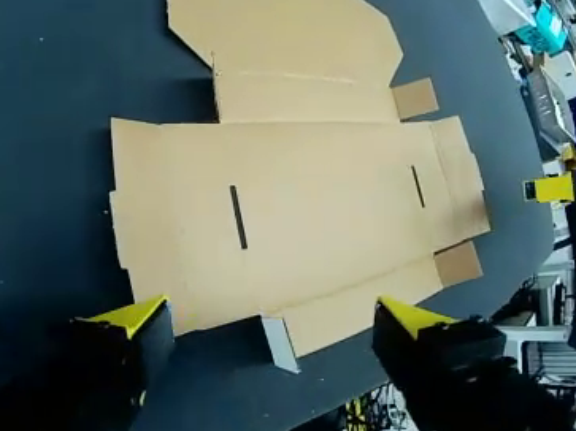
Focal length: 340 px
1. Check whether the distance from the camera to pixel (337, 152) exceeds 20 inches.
No
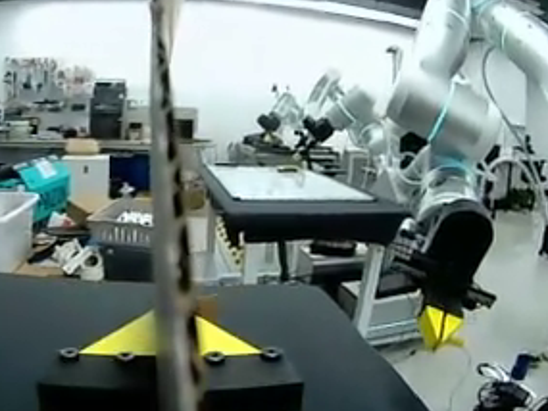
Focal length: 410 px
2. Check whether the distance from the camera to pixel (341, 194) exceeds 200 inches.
No
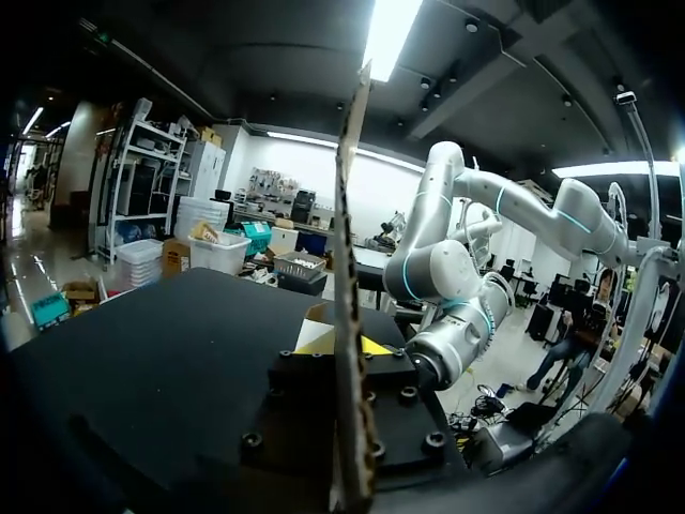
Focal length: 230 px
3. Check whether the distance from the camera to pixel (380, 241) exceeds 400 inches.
No
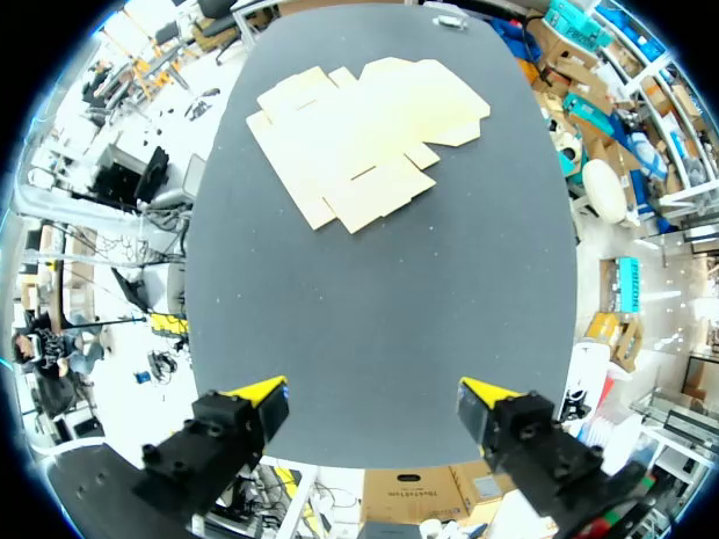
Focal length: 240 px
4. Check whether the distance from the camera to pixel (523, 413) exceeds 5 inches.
No
